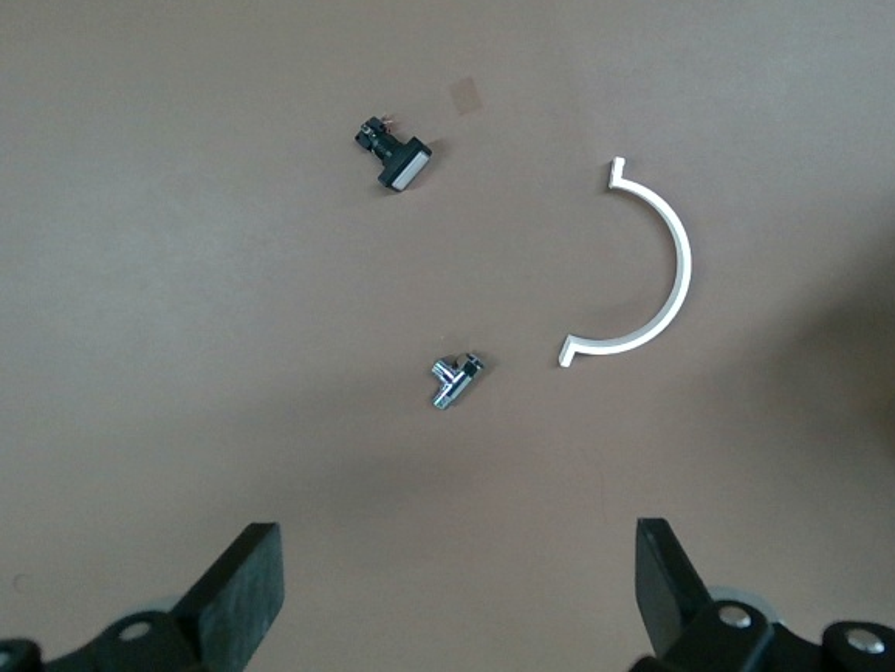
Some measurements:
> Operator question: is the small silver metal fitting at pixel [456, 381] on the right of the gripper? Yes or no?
No
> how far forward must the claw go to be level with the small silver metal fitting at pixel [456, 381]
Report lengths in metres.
0.393 metres
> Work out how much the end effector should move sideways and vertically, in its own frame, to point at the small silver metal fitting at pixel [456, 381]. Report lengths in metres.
0.032 metres left, 0.042 metres down
